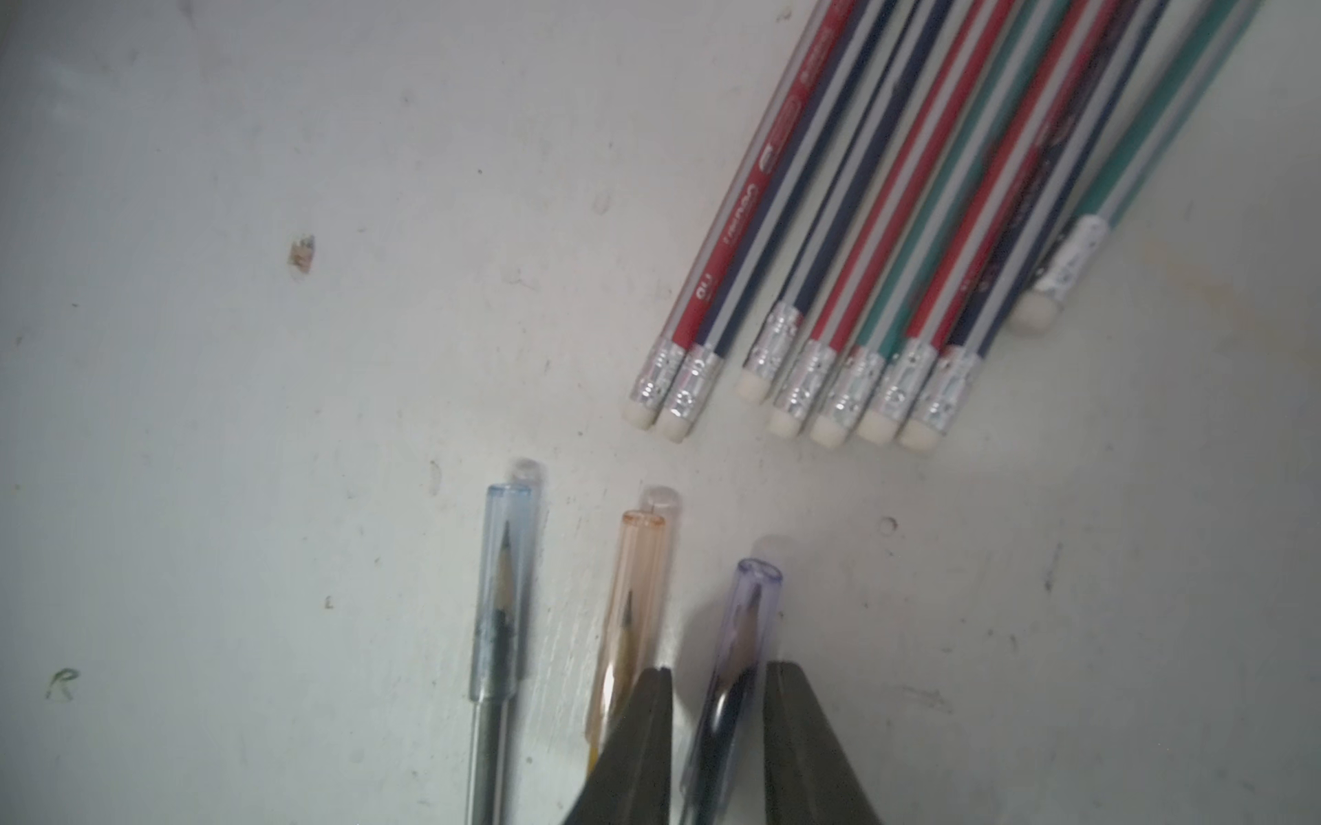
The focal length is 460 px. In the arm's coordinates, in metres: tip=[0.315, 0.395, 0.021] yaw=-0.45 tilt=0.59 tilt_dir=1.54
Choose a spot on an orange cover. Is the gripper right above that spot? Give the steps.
Orange cover: at (639, 570)
Where the gripper would land: (706, 682)
Offset right in the image ≈ -0.015 m
Offset up in the image ≈ 0.023 m
Image right, in the arm's axes = (cos(yaw), sin(yaw)) = (cos(-0.45), sin(-0.45)) = (0.900, -0.435)
Image up, in the arm's axes = (-sin(yaw), cos(yaw)) = (0.435, 0.900)
Move = offset right * image right + offset up * image up = -0.015 * (0.900, -0.435) + 0.023 * (0.435, 0.900) = (-0.003, 0.027) m
New position = tip + move = (0.315, 0.395) + (-0.003, 0.027) = (0.312, 0.422) m
Length of the move = sqrt((-0.003)^2 + 0.027^2) = 0.027 m
Lined up (within 0.02 m)? 0.027 >= 0.02, so no
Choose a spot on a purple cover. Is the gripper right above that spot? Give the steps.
Purple cover: at (750, 615)
Where the gripper would land: (706, 682)
Offset right in the image ≈ 0.010 m
Offset up in the image ≈ 0.016 m
Image right, in the arm's axes = (cos(yaw), sin(yaw)) = (cos(-0.45), sin(-0.45)) = (0.900, -0.435)
Image up, in the arm's axes = (-sin(yaw), cos(yaw)) = (0.435, 0.900)
Move = offset right * image right + offset up * image up = 0.010 * (0.900, -0.435) + 0.016 * (0.435, 0.900) = (0.016, 0.010) m
New position = tip + move = (0.315, 0.395) + (0.016, 0.010) = (0.331, 0.405) m
Length of the move = sqrt(0.016^2 + 0.010^2) = 0.019 m
Lined up (within 0.02 m)? 0.019 < 0.02, so yes
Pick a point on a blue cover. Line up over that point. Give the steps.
Blue cover: at (507, 557)
Where the gripper would land: (706, 682)
Offset right in the image ≈ -0.051 m
Offset up in the image ≈ 0.023 m
Image right, in the arm's axes = (cos(yaw), sin(yaw)) = (cos(-0.45), sin(-0.45)) = (0.900, -0.435)
Image up, in the arm's axes = (-sin(yaw), cos(yaw)) = (0.435, 0.900)
Move = offset right * image right + offset up * image up = -0.051 * (0.900, -0.435) + 0.023 * (0.435, 0.900) = (-0.036, 0.043) m
New position = tip + move = (0.315, 0.395) + (-0.036, 0.043) = (0.279, 0.438) m
Length of the move = sqrt((-0.036)^2 + 0.043^2) = 0.056 m
Lined up already (within 0.02 m)? 0.056 >= 0.02, so no
